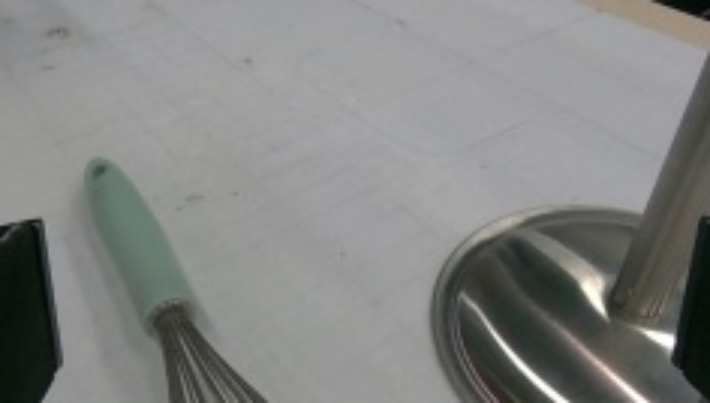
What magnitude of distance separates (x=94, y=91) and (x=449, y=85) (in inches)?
8.75

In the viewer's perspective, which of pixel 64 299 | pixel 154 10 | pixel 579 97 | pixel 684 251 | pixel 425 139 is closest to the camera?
pixel 684 251

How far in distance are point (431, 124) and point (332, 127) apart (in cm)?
5.6

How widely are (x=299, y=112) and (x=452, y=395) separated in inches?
7.94

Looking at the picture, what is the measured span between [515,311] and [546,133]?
0.139m

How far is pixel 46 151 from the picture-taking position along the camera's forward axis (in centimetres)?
35.0

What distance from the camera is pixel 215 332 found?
0.255 m

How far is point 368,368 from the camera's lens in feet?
0.803

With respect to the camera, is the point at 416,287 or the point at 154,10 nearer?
the point at 416,287

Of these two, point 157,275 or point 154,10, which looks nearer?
point 157,275

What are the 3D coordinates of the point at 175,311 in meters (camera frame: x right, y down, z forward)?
(-0.067, 0.041, 0.239)

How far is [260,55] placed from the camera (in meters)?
0.439

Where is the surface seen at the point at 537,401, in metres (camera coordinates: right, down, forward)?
(0.062, 0.069, 0.229)

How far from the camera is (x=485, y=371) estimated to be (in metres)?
0.240

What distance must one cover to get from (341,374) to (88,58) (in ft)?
1.018

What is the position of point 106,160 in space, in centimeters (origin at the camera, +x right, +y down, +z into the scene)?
(-12.4, -2.0, 31.6)

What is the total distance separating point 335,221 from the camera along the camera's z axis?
0.309 m

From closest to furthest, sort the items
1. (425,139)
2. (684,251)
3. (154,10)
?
1. (684,251)
2. (425,139)
3. (154,10)

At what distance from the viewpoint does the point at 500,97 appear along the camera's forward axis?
39.8 cm

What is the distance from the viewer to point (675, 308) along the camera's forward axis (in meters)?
0.256

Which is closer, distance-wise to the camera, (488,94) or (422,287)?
(422,287)

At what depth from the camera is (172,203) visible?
1.042ft

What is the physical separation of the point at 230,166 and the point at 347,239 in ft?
0.274
